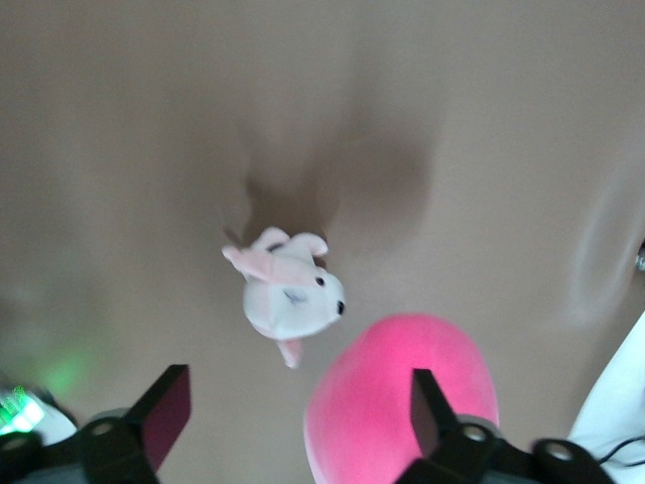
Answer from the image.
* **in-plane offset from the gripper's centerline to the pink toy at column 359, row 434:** Right by 2.6 cm / down by 2.4 cm.
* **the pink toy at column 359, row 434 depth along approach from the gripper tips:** 1.1 cm.
